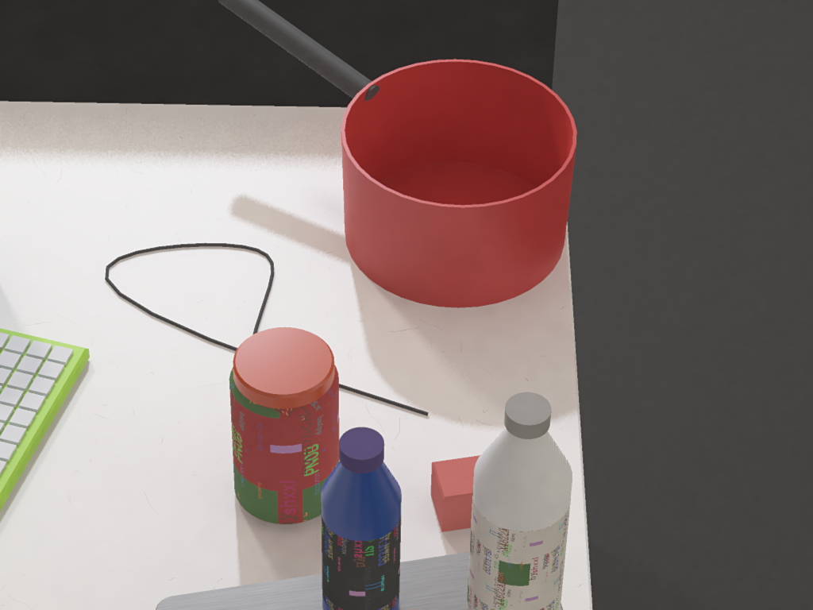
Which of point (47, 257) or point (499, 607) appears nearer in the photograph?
point (499, 607)

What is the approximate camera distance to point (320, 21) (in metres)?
2.43

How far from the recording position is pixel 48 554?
180.4cm

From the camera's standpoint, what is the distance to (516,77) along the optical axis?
2070mm

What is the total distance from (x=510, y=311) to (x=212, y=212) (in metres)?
0.29

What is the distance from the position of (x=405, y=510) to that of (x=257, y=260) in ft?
1.04

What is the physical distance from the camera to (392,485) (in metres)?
1.58

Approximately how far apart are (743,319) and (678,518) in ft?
1.25

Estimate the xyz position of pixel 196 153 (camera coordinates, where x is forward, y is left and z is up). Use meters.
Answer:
(2.158, 0.192, 0.138)

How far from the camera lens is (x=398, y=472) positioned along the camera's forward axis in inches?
73.71

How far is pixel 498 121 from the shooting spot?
2.11 meters

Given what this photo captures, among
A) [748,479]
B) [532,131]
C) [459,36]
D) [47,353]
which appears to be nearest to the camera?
[47,353]

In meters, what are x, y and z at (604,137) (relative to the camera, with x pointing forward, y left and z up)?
(3.499, -0.293, 0.247)

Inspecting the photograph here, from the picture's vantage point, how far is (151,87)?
2488 mm

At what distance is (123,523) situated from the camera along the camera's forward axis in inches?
72.00

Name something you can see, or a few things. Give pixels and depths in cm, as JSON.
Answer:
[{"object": "block", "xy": [453, 492], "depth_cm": 180.4}, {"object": "jar", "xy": [283, 423], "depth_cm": 174.7}]

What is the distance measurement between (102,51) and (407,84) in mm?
496

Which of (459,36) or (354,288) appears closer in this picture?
(354,288)
